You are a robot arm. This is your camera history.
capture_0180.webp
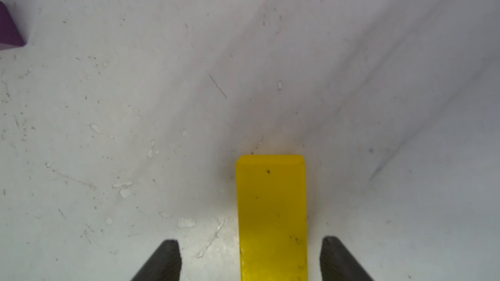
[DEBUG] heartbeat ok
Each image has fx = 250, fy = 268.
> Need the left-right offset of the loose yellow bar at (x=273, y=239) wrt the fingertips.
Right 1.0 cm.
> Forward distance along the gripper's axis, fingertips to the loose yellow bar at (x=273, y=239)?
1.3 cm.
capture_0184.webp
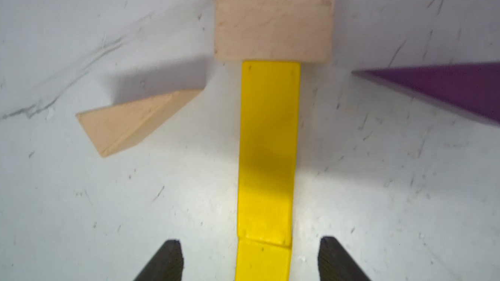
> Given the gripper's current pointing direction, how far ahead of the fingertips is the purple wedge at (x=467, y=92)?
3.0 cm.
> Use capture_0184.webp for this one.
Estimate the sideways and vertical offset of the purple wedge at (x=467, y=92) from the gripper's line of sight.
Right 8.6 cm, up 5.0 cm.
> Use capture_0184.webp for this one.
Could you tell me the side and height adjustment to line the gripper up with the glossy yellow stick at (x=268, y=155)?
Right 1.0 cm, up 0.9 cm.
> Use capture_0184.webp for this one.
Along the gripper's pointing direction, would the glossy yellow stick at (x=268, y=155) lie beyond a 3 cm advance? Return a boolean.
True
